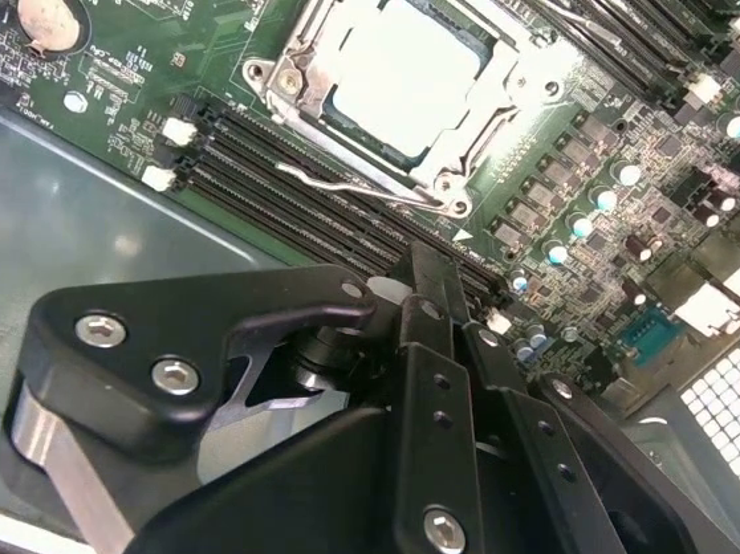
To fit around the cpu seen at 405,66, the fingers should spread five centimetres.
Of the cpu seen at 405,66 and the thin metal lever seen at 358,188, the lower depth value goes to the cpu.
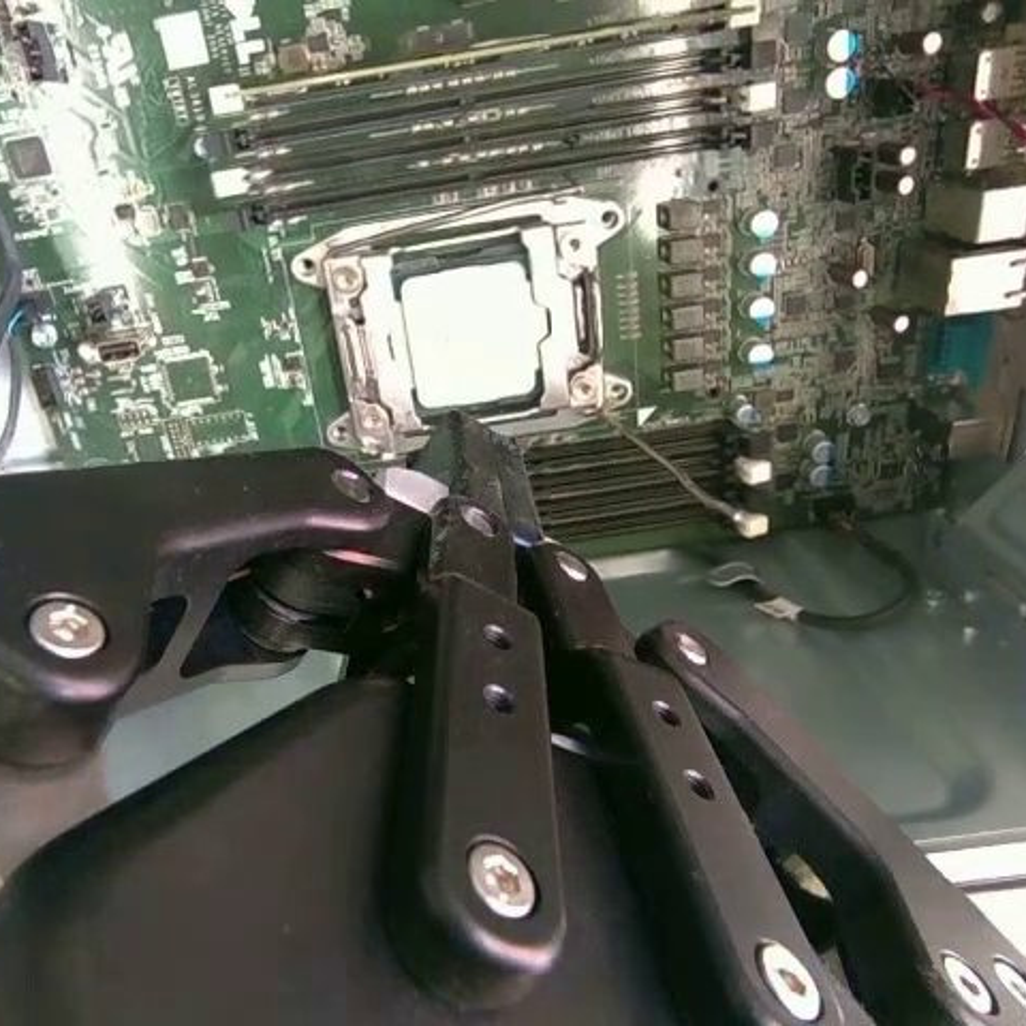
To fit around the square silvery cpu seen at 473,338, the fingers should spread four centimetres.
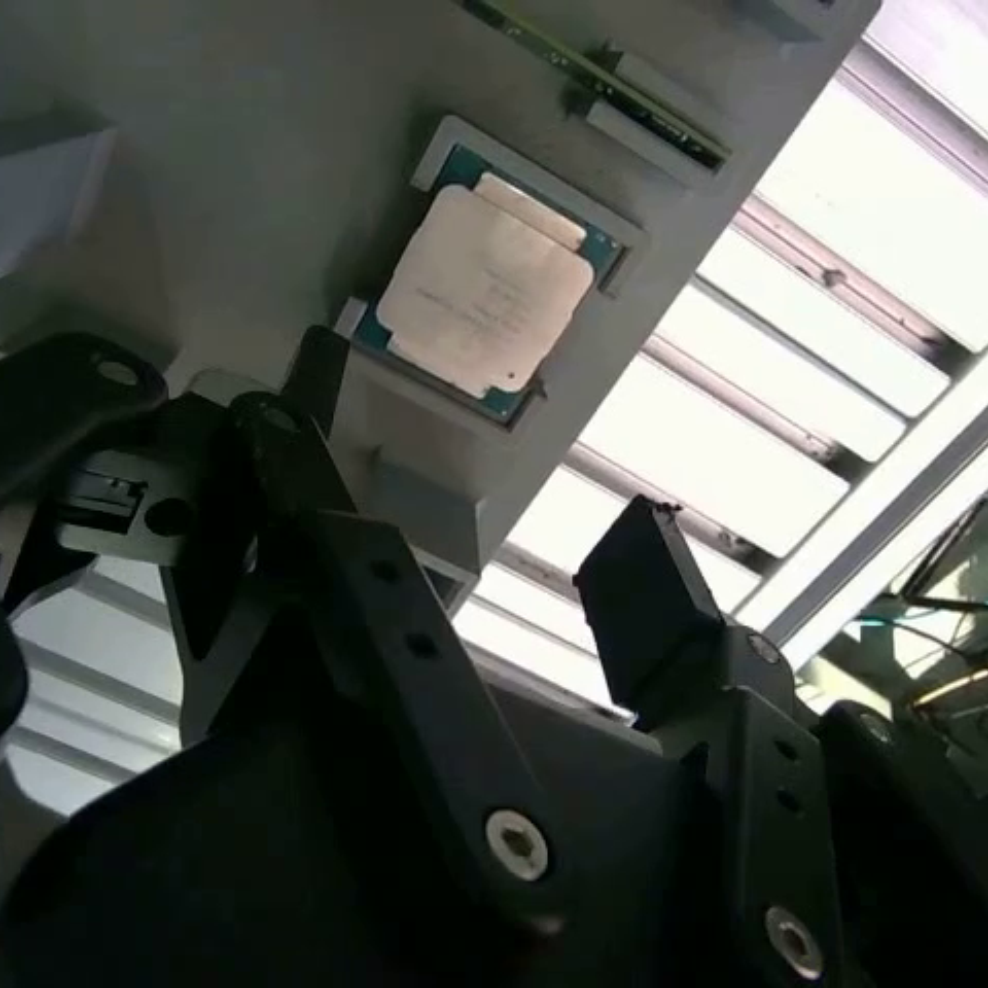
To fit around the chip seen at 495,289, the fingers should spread four centimetres.
